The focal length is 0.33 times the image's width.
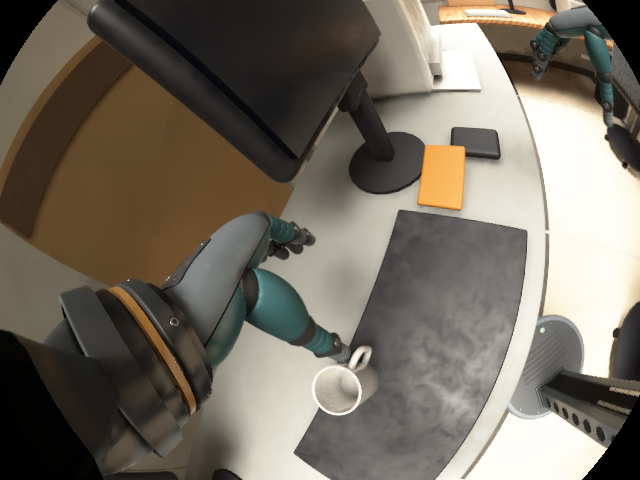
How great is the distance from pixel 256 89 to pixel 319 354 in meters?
0.250

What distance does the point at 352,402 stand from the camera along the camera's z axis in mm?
284

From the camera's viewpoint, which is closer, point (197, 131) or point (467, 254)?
point (467, 254)

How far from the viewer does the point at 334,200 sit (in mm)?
564

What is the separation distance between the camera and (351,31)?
0.872 ft

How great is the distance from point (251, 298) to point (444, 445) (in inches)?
15.79

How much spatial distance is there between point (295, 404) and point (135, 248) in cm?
83.0

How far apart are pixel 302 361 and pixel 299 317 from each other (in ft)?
1.256

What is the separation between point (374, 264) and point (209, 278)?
38.6cm

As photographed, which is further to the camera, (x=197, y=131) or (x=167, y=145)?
(x=197, y=131)

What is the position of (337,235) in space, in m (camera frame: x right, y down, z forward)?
(0.042, -0.011, 0.510)

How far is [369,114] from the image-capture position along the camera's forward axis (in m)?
0.378

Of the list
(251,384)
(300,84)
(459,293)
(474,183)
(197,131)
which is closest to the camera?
(300,84)

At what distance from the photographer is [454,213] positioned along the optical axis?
373 millimetres

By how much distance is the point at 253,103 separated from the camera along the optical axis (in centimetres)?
18.0

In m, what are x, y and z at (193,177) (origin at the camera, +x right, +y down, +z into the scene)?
(-0.564, -0.279, 0.812)

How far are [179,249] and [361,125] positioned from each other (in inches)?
34.52

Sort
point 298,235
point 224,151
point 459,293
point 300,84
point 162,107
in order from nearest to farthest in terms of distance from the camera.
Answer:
1. point 298,235
2. point 300,84
3. point 459,293
4. point 162,107
5. point 224,151

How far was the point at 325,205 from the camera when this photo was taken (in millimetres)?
574

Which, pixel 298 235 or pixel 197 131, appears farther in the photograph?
pixel 197 131

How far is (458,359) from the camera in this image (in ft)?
0.838

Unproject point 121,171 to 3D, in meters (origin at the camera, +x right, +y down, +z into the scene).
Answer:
(-0.779, -0.269, 0.552)

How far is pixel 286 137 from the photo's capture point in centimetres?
22.3
